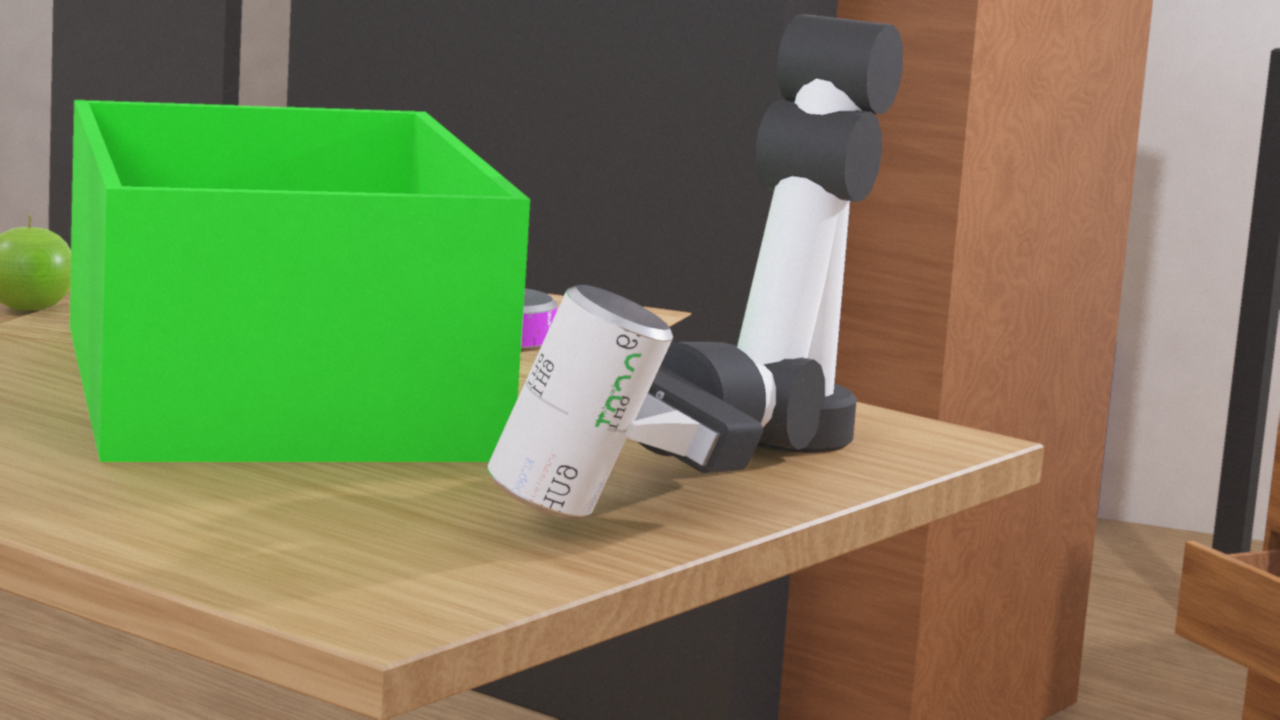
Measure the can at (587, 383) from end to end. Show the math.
Real size ~ 13.0 cm
Opposite edges: (531, 506), (626, 299)
Size in the image = sqrt((626 - 531)**2 + (506 - 299)**2) = 228 px
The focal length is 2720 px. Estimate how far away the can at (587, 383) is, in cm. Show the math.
Depth = focal length * real size / size in the image = 2720 * 13.0 / 228 = 155.1 cm
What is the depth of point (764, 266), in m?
1.79
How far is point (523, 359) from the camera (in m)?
2.02
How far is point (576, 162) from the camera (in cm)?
314.6
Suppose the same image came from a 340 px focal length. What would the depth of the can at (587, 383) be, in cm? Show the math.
Depth = focal length * real size / size in the image = 340 * 13.0 / 228 = 19.4 cm
